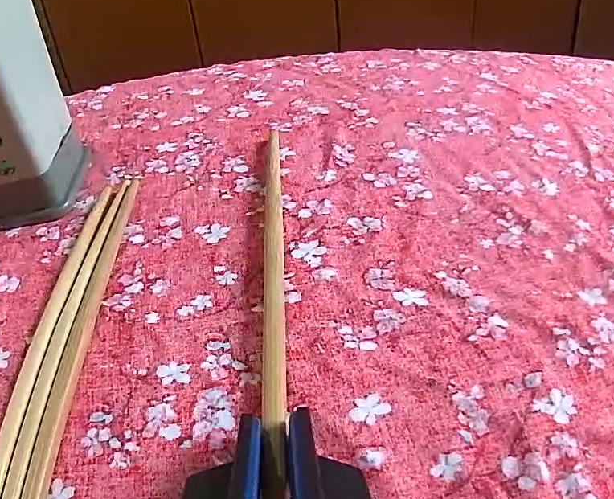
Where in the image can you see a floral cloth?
(598, 304)
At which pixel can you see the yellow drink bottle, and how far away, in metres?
Yellow drink bottle not found.
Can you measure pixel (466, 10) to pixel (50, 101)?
1.394 m.
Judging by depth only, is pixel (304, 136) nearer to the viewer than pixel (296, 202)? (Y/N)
N.
